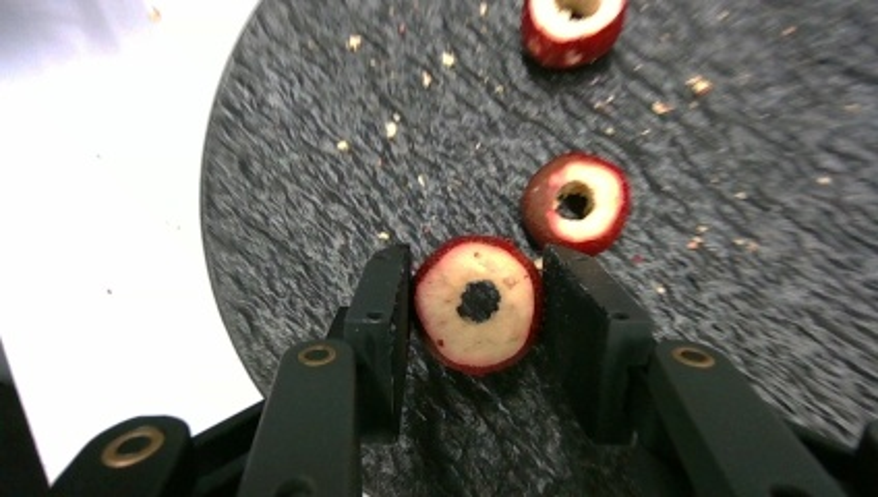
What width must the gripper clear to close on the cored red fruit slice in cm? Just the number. 2.6
